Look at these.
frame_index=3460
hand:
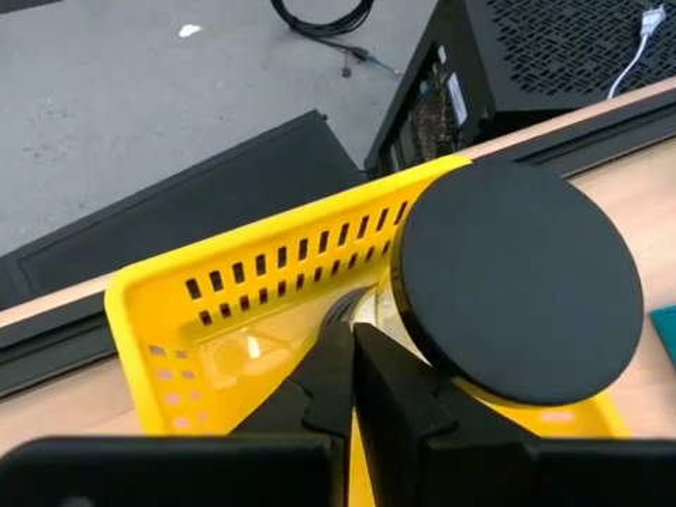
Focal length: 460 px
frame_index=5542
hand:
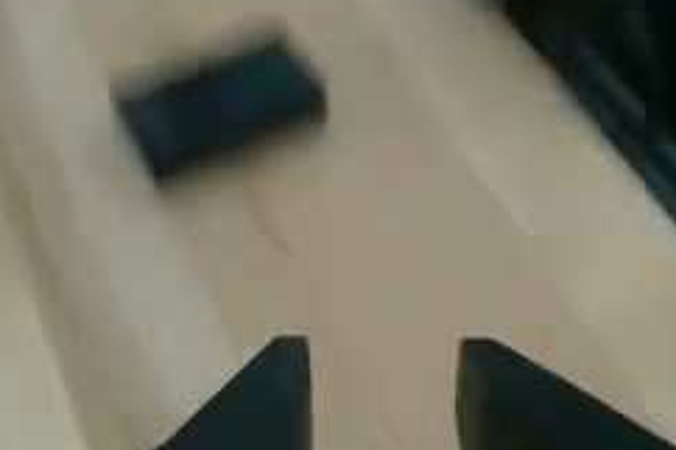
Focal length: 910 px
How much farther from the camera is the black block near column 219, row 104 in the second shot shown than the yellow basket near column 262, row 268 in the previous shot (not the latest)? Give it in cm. 14.1 cm
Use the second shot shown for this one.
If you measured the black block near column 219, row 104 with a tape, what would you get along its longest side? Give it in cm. 6.2 cm
